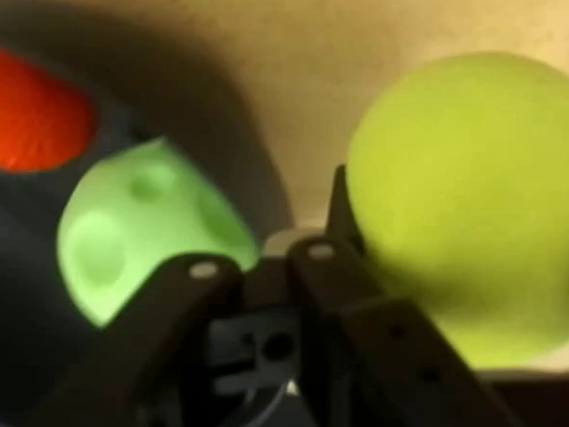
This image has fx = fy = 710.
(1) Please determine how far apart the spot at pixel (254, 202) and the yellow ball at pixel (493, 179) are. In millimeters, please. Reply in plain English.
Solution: The distance of the spot at pixel (254, 202) from the yellow ball at pixel (493, 179) is about 79 millimeters.
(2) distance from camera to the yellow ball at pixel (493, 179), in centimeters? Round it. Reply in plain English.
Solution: Looking through the camera, the yellow ball at pixel (493, 179) is about 12 centimeters away.
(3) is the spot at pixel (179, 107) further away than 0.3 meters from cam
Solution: no
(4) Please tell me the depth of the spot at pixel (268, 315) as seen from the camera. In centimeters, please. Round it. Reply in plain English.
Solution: Measured from the camera, the spot at pixel (268, 315) is 12 centimeters away.
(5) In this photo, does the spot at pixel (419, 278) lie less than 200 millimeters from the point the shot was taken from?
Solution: yes
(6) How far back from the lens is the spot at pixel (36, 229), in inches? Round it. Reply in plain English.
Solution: The depth of the spot at pixel (36, 229) is 11 inches.
